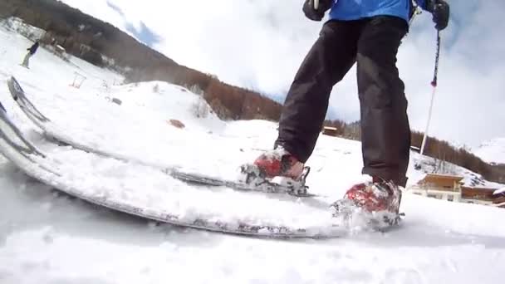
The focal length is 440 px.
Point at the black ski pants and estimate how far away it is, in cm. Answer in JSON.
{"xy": [370, 90], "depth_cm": 180.0}
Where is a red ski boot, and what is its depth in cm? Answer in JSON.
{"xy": [277, 173], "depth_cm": 198.2}
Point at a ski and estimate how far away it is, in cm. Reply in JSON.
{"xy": [172, 171], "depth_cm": 198.3}
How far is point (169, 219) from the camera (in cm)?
143.1
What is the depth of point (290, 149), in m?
2.00
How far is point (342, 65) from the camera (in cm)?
211.6
